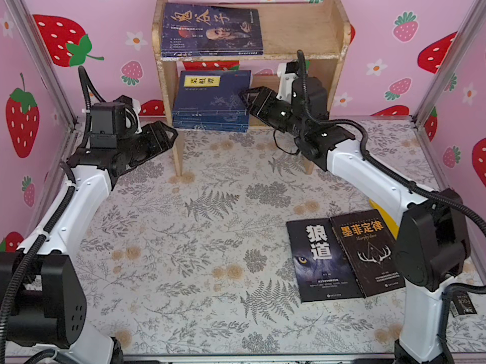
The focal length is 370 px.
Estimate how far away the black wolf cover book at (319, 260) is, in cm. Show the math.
Physical size ≈ 13.4 cm
Edges: (293, 265), (345, 255)
Size in the image = √((345 − 293)² + (265 − 255)²) = 53 px
Depth = focal length × physical size ÷ size in the image = 370 × 13.4 ÷ 53 = 93.5 cm
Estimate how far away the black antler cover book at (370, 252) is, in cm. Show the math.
Physical size ≈ 20.0 cm
Edges: (353, 213), (387, 291)
Size in the image = √((387 − 353)² + (291 − 213)²) = 85 px
Depth = focal length × physical size ÷ size in the image = 370 × 20.0 ÷ 85 = 87.1 cm
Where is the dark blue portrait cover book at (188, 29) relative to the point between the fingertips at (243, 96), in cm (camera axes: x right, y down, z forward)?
-12.0, -13.0, -7.7
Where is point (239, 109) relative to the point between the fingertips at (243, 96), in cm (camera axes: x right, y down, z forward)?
-0.8, 3.1, -0.4
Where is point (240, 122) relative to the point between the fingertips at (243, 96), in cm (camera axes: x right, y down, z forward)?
-0.5, 6.0, 3.0
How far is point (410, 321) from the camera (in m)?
0.626
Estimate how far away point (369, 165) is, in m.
0.605
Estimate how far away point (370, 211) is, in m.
1.010
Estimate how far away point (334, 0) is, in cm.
80.7
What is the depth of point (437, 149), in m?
1.207
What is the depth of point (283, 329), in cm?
81.9
